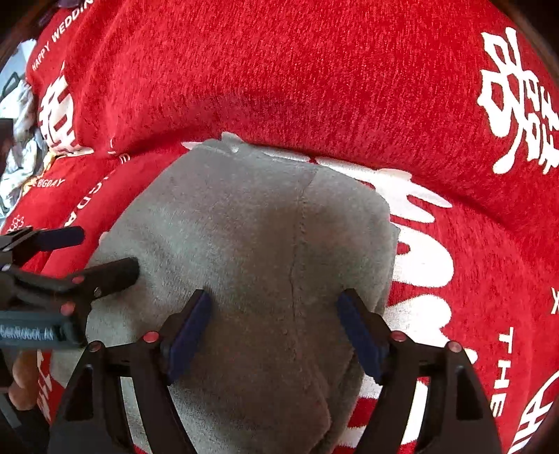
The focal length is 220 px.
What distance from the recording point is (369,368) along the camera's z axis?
0.218ft

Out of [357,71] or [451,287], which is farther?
[451,287]

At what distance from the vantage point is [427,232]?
7.15 inches

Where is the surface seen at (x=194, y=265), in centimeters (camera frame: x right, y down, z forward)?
(-4.9, 1.6, 12.3)

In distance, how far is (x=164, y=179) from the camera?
175 mm

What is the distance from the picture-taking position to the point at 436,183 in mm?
187

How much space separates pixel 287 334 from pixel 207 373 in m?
0.046

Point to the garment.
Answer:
(259,238)

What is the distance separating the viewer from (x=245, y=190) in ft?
0.538

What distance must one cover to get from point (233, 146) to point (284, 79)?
0.109 m

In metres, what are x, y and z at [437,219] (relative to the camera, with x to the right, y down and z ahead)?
(0.186, -0.022, 0.193)

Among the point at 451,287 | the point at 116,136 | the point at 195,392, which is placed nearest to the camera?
the point at 195,392

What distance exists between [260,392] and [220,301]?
0.053m

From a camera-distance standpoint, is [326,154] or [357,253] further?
[326,154]

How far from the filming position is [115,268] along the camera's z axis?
0.102 m

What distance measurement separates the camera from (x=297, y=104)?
0.158 metres

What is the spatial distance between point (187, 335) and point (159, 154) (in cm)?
31.9

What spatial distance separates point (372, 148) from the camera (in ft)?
0.565
